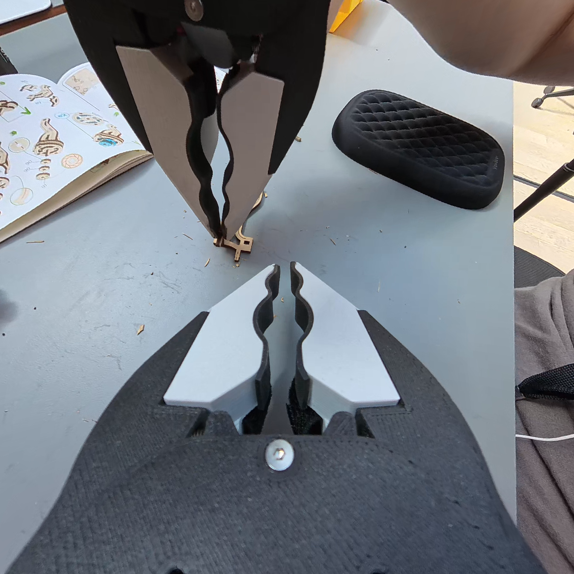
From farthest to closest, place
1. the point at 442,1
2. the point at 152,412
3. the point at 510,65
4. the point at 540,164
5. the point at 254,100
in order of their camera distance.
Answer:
the point at 540,164 → the point at 510,65 → the point at 442,1 → the point at 254,100 → the point at 152,412

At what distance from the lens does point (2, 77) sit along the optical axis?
0.689 ft

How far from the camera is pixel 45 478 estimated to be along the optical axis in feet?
0.381

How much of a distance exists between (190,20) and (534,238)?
1.818 meters

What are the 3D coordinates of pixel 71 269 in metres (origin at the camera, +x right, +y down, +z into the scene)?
(-0.145, -0.012, 0.162)

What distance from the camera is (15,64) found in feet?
0.805

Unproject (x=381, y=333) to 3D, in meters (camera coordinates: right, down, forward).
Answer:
(0.033, 0.016, 0.085)

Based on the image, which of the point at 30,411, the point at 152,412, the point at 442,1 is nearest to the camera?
the point at 152,412

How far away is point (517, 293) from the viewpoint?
0.802 feet

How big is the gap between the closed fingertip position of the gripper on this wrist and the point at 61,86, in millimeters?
298

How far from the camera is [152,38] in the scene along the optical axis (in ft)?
0.288

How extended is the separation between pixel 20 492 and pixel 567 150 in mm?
2831

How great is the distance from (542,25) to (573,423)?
30.0 centimetres

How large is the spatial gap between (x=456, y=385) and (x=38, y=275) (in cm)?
28.6

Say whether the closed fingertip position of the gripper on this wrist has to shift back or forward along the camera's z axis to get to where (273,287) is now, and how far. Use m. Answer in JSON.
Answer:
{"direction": "back", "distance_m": 0.027}

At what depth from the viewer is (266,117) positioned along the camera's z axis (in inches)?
4.14

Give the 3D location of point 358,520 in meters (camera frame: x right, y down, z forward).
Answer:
(0.012, 0.040, 0.042)

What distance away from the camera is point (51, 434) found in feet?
0.405

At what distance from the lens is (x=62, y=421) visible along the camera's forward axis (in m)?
0.126

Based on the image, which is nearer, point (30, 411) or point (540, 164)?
point (30, 411)

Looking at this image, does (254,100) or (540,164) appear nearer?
(254,100)

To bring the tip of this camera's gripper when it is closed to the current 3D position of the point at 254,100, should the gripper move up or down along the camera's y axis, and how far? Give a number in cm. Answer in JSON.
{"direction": "up", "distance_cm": 6.3}

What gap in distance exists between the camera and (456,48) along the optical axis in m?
0.207

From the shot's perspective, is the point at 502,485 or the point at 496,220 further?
the point at 496,220

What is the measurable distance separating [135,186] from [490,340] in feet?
0.997

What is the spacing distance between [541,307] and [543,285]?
42mm

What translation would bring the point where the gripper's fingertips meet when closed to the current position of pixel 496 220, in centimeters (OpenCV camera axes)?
(20.8, -5.2, 8.6)
